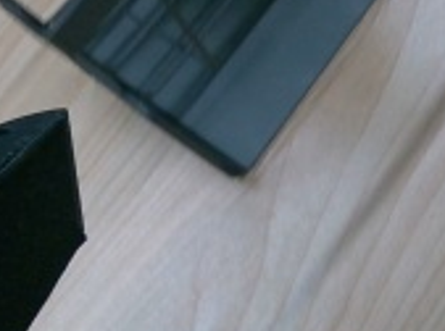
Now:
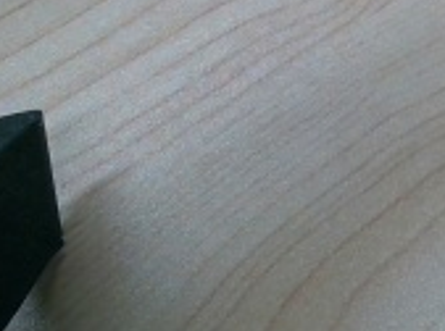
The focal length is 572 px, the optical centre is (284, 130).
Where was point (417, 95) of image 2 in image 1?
out of view
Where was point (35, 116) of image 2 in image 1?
on the gripper
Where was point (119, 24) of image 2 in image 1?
out of view
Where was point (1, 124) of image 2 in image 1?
on the gripper
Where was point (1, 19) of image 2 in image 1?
out of view
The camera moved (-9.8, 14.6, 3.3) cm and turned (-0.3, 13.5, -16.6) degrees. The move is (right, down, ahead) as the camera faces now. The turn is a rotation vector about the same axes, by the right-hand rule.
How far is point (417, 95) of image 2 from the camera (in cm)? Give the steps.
Same point in image 1: out of view, so can't triangulate
Depth by eye ≈ 10.5 cm
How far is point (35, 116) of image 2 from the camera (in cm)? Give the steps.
Same point in image 1: it moves with the camera, so can't triangulate
Depth by eye ≈ 7.7 cm
